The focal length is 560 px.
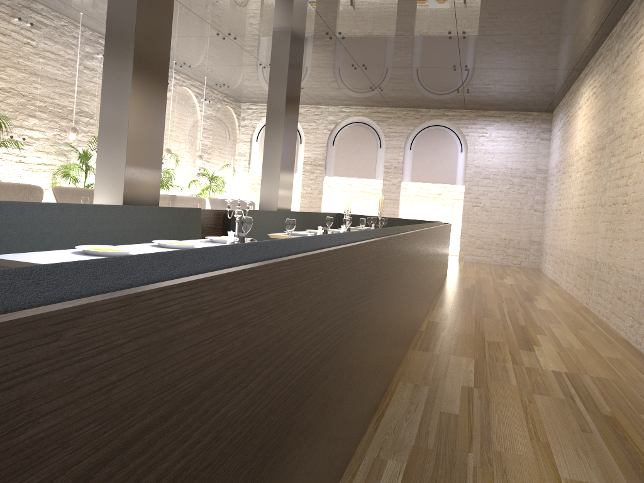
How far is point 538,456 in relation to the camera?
2687mm

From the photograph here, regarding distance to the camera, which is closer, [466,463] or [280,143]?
[466,463]

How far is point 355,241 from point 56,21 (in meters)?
8.15

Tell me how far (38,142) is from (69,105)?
3.07 feet

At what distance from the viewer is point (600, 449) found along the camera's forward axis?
2830 millimetres

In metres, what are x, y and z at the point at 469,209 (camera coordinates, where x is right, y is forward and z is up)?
(3.77, 14.25, 0.23)

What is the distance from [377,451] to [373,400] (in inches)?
15.3

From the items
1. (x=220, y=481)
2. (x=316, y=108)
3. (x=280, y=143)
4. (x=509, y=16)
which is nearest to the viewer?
(x=220, y=481)

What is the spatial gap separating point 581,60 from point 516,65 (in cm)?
108

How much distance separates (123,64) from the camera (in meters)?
5.05

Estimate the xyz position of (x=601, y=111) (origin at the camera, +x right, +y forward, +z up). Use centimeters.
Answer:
(400, 796, 152)

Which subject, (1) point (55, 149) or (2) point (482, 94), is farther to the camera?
(2) point (482, 94)

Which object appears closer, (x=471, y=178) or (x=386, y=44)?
(x=386, y=44)

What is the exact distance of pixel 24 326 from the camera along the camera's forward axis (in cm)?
59

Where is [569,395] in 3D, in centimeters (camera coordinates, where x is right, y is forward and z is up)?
(164, 369, -118)

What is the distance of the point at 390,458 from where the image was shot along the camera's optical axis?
254 centimetres

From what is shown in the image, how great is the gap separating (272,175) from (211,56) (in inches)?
135

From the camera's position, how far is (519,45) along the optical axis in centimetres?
869

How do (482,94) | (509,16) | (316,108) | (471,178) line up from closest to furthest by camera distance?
(509,16), (482,94), (471,178), (316,108)

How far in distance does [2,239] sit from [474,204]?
1241 cm

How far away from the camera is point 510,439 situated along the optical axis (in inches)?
113

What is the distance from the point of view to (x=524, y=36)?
8.26m

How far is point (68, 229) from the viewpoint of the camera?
3.75 m
